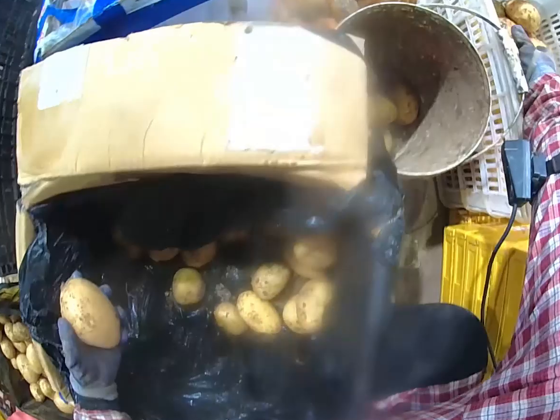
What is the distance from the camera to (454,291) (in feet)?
1.600

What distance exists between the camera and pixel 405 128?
0.561m

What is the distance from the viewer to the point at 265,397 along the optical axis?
1.210ft

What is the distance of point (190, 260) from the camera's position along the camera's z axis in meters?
0.577

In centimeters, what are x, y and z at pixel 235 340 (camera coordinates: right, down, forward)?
(-9.6, 24.5, 52.1)

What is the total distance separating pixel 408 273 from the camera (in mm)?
609

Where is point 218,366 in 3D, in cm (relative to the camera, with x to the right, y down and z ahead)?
(-12.7, 27.5, 47.2)

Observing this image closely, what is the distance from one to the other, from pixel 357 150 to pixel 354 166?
16mm

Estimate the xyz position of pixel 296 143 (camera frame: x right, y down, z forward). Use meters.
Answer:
(0.014, -0.058, 0.255)

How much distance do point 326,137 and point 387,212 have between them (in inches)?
3.52

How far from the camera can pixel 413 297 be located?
62.0cm

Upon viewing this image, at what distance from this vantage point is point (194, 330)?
1.862 feet

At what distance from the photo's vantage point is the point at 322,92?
25.0 centimetres

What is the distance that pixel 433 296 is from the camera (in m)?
0.622
